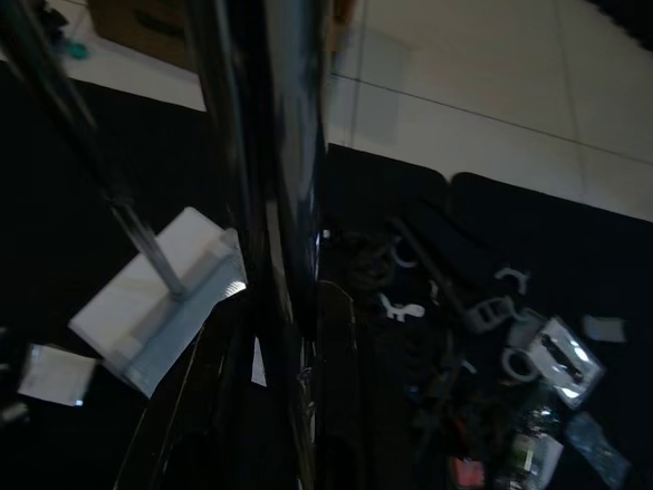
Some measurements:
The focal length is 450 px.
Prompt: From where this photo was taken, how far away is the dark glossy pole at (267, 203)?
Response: Looks like 70 mm.

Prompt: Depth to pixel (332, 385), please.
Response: Its depth is about 69 mm.

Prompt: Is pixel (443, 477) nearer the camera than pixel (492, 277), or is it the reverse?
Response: Pretty sure it's pixel (443, 477).

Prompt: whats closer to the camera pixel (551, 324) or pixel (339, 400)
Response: The nearer one is pixel (339, 400).

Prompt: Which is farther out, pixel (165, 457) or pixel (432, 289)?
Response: Pixel (432, 289) is the more distant one.

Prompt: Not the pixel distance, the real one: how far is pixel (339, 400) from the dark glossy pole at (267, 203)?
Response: I'd say 32 mm.

